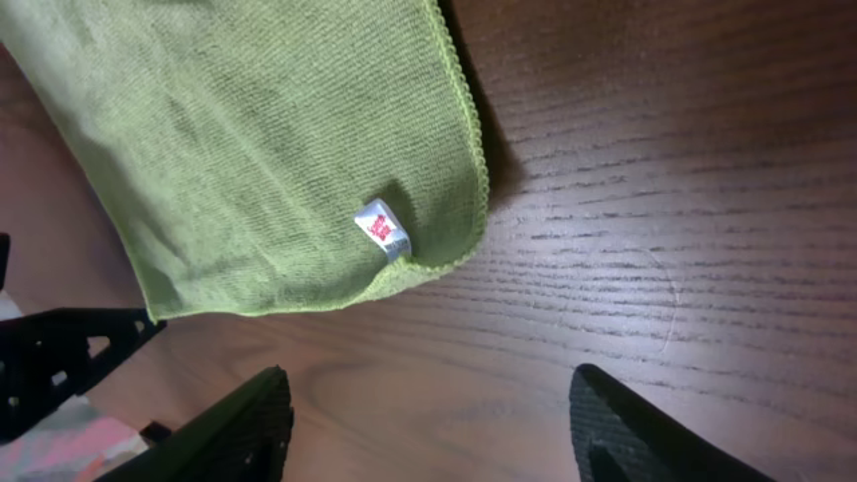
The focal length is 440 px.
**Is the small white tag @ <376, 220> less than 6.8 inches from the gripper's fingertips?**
Yes.

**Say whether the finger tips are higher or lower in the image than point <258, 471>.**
The finger tips are higher in the image.

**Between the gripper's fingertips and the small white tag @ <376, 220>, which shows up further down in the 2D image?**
The gripper's fingertips are further down in the 2D image.

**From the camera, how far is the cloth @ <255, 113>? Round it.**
I'd estimate 7 inches.

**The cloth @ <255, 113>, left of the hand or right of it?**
Left!

